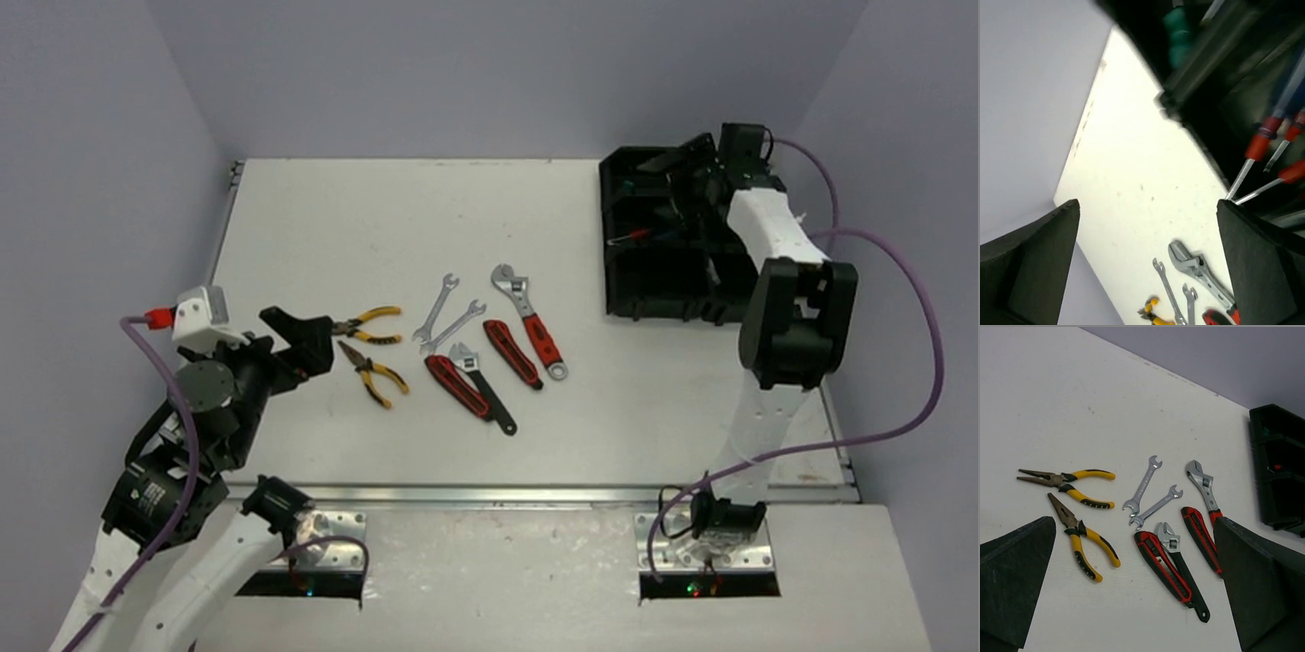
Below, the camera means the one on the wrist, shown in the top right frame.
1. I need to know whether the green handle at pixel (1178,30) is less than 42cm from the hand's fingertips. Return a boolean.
true
